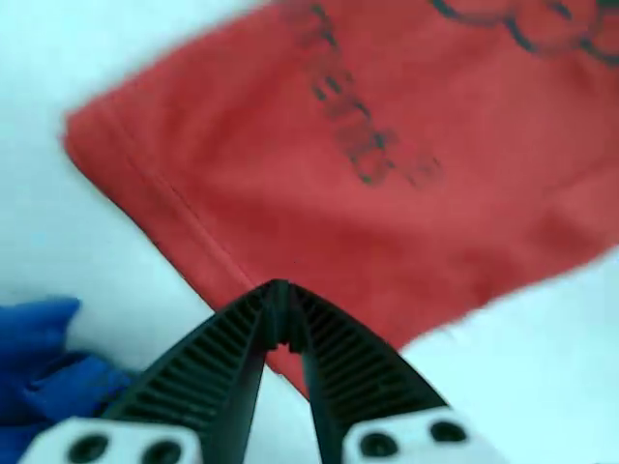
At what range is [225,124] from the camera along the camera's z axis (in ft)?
0.51

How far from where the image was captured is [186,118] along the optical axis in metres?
0.15

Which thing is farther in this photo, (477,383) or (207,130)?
(477,383)

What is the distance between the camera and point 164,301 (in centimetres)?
18.6

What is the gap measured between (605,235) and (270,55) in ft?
0.49

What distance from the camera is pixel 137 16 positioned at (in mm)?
141

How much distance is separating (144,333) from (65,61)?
11.3cm

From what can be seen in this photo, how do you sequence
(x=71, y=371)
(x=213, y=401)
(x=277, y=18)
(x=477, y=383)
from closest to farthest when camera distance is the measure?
(x=213, y=401) < (x=277, y=18) < (x=71, y=371) < (x=477, y=383)

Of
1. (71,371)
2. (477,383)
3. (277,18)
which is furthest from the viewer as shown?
(477,383)

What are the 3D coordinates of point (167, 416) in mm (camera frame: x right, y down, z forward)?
(-26, 34, 81)

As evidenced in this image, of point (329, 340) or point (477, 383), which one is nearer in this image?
point (329, 340)

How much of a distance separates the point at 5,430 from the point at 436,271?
0.18 meters

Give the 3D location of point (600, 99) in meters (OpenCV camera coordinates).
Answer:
(0.107, -0.049, 0.161)

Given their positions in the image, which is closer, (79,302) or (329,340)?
(329,340)

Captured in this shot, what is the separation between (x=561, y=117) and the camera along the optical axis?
16.4cm

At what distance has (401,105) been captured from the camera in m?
0.16

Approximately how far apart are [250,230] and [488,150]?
0.10 meters

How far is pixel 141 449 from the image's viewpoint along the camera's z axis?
7.0cm

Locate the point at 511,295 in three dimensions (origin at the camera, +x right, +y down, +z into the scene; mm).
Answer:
(87, 27, 190)

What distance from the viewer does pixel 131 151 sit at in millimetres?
157

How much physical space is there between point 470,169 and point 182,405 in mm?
136

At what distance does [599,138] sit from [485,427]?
0.15m

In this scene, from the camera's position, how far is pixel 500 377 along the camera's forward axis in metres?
0.21
